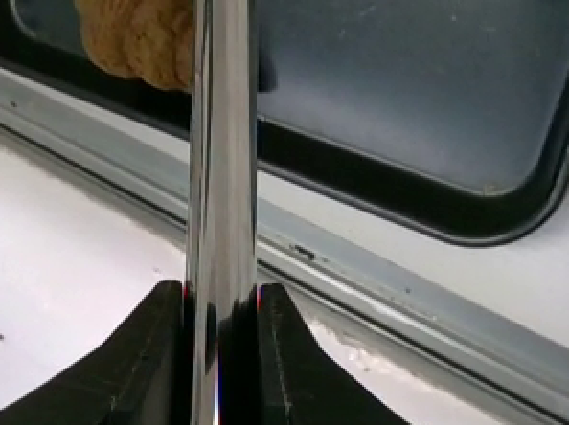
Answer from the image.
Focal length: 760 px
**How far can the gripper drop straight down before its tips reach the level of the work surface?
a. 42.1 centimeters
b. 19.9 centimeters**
b

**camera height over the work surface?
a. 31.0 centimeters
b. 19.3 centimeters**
a

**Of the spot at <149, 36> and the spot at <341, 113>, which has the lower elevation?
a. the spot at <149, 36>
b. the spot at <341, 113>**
b

